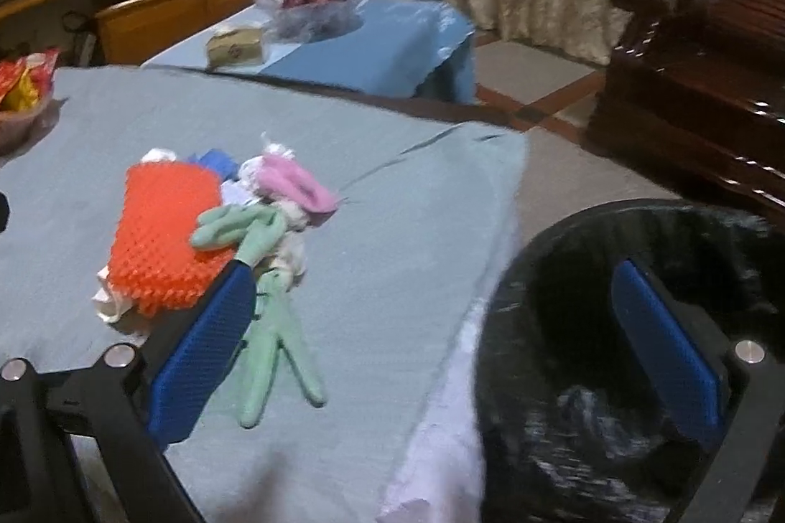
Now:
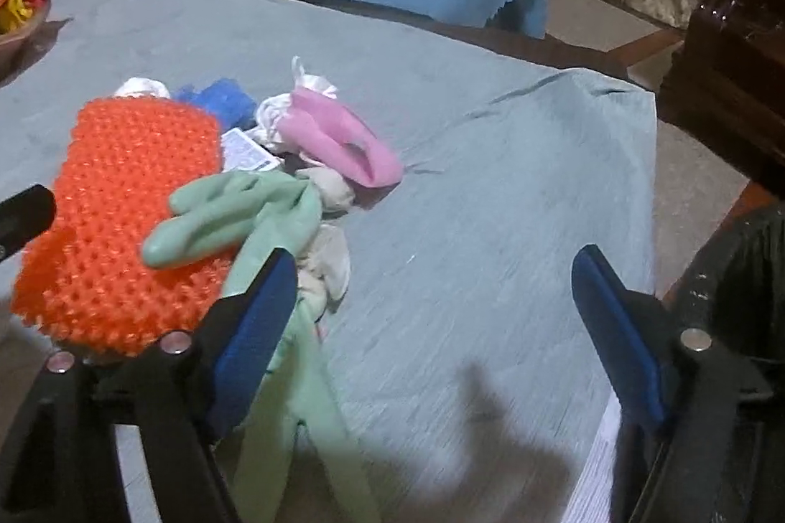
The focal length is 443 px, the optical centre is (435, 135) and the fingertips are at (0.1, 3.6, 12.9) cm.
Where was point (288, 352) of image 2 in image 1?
[270, 304]
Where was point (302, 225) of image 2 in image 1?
[275, 232]
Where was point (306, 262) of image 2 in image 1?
[278, 253]
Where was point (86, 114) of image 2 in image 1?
[132, 171]
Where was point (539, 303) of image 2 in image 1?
[422, 274]
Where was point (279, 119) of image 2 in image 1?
[256, 173]
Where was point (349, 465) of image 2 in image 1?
[308, 365]
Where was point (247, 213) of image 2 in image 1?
[243, 224]
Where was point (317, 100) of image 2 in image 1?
[279, 160]
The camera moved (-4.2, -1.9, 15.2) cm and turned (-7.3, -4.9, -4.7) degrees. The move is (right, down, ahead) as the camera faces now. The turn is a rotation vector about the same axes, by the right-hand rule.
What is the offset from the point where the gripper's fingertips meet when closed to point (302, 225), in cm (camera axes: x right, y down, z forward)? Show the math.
Same point in image 1: (275, 232)
Lens distortion: small
With the camera's turn undone = (275, 232) rotated by (7.3, 4.9, 4.7) degrees = (314, 161)
Disparity in y = 161 - 225 = -64 px
Pixels from centre = 161 - 135 = 26 px
Depth = (focal length * move down - pixels from centre * move ahead) / disparity = (443 * (-1.9) - 26 * 15.2) / (-64) = (-841.7 - 395.2) / (-64) = -1236.9 / (-64) = 19.3 cm
Right of the camera ≈ -6.1 cm
Down from the camera ≈ 4.2 cm
From the fingertips = (right, down, depth) - fingertips = (-6.1, 4.2, 19.3) - (0.1, 3.6, 12.9) = (-6.2, 0.6, 6.4) cm
If I closed now, would that point be between the fingertips? no
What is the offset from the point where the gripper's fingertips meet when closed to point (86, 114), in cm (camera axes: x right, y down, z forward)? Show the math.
Same point in image 1: (132, 171)
Lens distortion: large, but it mostly cancels out here
With the camera's turn undone = (132, 171) rotated by (7.3, 4.9, 4.7) degrees = (185, 92)
Disparity in x = 185 - 86 = 99 px
Pixels from centre = 185 - 435 = -250 px
Depth = (focal length * move right - pixels from centre * move ahead) / disparity = (443 * (-4.2) - (-250) * 15.2) / 99 = (-1860.6 - (-3800)) / 99 = 1939.4 / 99 = 19.6 cm
Right of the camera ≈ -20.2 cm
Down from the camera ≈ -1.2 cm
From the fingertips = (right, down, depth) - fingertips = (-20.2, -1.2, 19.6) - (0.1, 3.6, 12.9) = (-20.3, -4.8, 6.7) cm
If I closed now, would that point be between the fingertips? no
